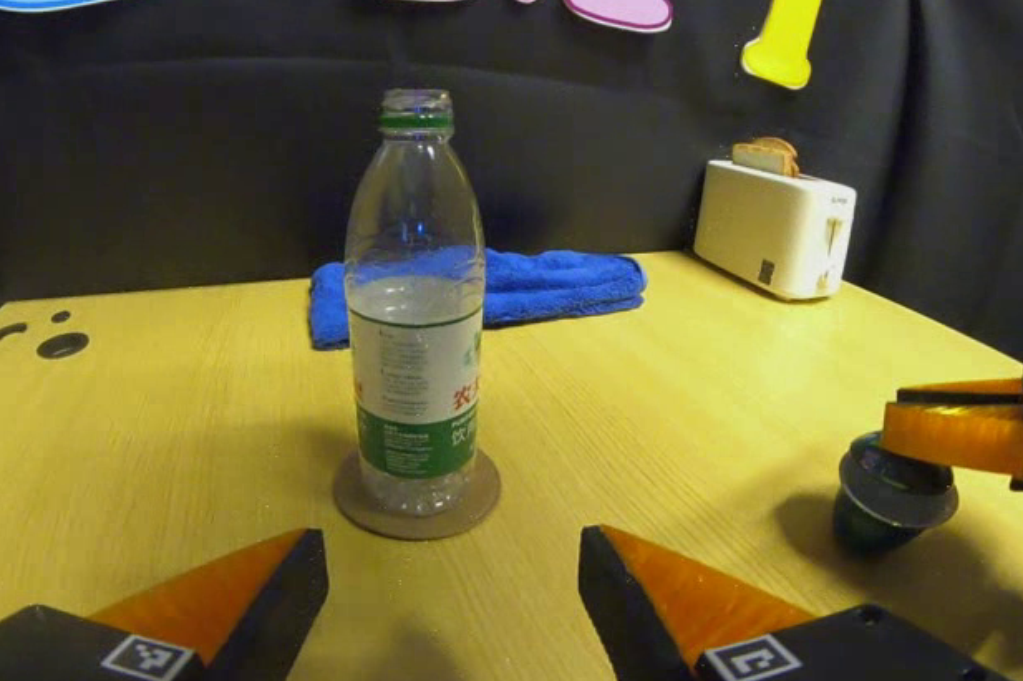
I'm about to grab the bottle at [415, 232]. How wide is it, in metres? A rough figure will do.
My estimate is 0.05 m.
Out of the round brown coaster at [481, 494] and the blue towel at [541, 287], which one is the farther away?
the blue towel
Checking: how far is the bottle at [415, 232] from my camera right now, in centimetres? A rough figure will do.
About 20 cm from the camera.
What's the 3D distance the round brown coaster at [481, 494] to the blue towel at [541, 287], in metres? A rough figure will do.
About 0.29 m apart.
